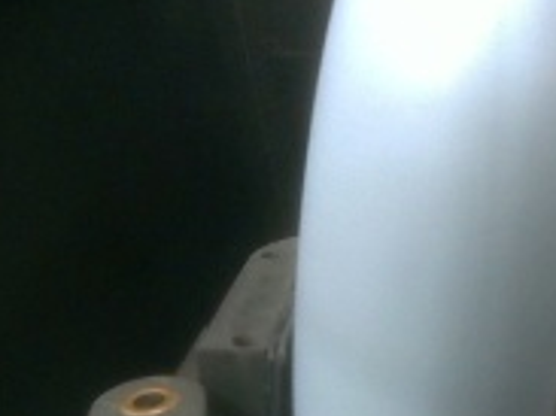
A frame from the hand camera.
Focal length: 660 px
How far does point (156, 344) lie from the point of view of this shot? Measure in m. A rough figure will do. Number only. 1.5
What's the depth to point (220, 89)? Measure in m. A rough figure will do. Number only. 1.5
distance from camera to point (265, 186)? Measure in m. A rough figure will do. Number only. 1.6
